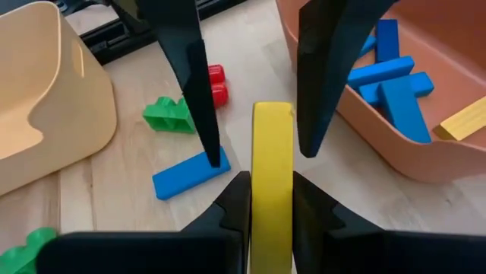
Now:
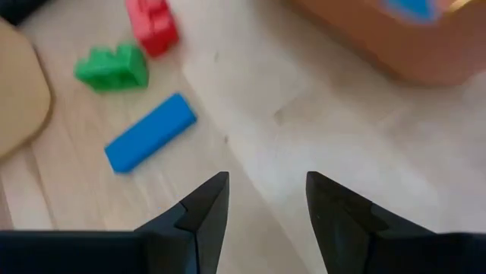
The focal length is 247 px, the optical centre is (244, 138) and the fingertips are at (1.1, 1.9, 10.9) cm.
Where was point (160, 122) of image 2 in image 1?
[202, 165]
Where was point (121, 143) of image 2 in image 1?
[168, 175]
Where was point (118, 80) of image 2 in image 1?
[174, 123]
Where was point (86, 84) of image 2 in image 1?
[148, 122]
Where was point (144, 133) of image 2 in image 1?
[188, 171]
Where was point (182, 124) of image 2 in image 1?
[220, 170]
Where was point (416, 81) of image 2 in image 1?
[409, 176]
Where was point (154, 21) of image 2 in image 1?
[212, 86]
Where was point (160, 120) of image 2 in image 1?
[202, 163]
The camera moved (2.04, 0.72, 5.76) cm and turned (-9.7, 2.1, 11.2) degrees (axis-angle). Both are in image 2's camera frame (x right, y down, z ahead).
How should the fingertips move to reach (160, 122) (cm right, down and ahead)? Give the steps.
Match in image 1: (202, 165)
Lens distortion: small
Without the rotation = (202, 165) rotated by (9.7, -2.1, -11.2) degrees = (195, 132)
Disparity in x = 195 − 160 = 35 px
Pixels from centre = 195 − 244 = -49 px
Depth = (focal length × move right − pixels from centre × move ahead) / disparity = (247 × 2.04 − (-49) × 5.76) / 35 = (503.88 − (-282.24)) / 35 = 786.12 / 35 = 22.5 cm
Right of the camera = (x − centre x) × depth / focal length = (160 − 244) × 22.5 / 247 = -7.7 cm
Down from the camera = (y − centre y) × depth / focal length = (122 − 138) × 22.5 / 247 = -1.5 cm
From the fingertips = (right, down, depth) − fingertips = (-7.7, -1.5, 22.5) − (1.1, 1.9, 10.9) = (-8.8, -3.4, 11.6) cm
Is that point where the fingertips would close? no
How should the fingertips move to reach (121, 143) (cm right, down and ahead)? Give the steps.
Match in image 1: (168, 175)
Lens distortion: small
Without the rotation = (168, 175) rotated by (9.7, -2.1, -11.2) degrees = (164, 148)
Disparity in x = 164 − 121 = 43 px
Pixels from centre = 164 − 244 = -80 px
Depth = (focal length × move right − pixels from centre × move ahead) / disparity = (247 × 2.04 − (-80) × 5.76) / 43 = (503.88 − (-460.8)) / 43 = 964.68 / 43 = 22.4 cm
Right of the camera = (x − centre x) × depth / focal length = (121 − 244) × 22.4 / 247 = -11.2 cm
Down from the camera = (y − centre y) × depth / focal length = (143 − 138) × 22.4 / 247 = 0.5 cm
From the fingertips = (right, down, depth) − fingertips = (-11.2, 0.5, 22.4) − (1.1, 1.9, 10.9) = (-12.3, -1.4, 11.5) cm
Is that point where the fingertips would close? no
